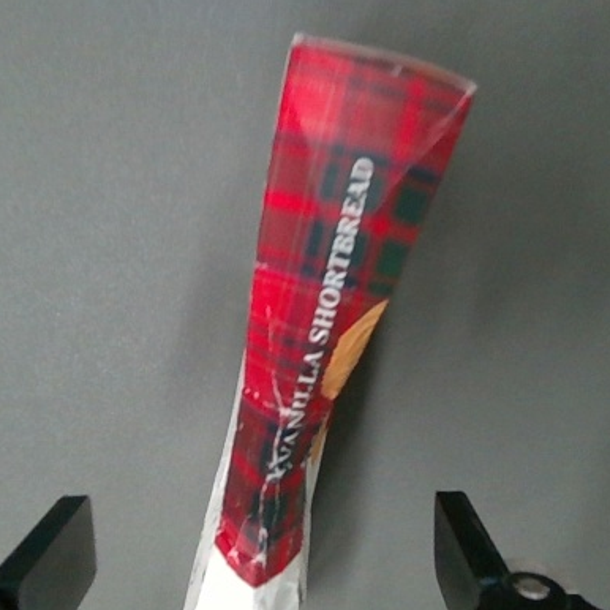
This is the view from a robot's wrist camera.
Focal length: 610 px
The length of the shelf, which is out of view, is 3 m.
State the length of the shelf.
The shelf is 3 m long.
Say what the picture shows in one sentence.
A worn red plaid package labelled as vanilla shortbread lies on a plain grey surface, with two dark gripper fingers at the bottom edges of the view.
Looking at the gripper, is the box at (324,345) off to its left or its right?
Right
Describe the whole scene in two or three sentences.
A slim, creased package with a red and dark tartan pattern and white lettering sits on a plain grey surface. Its lower end is white, and a tan shape is printed along its right side. Two dark gripper fingers reach in from the bottom left and bottom right.
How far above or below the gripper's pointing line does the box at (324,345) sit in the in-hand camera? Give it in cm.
Up by 5.1 centimeters
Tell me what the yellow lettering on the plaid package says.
The lettering is white, not yellow, and it reads "Vanilla Shortbread".
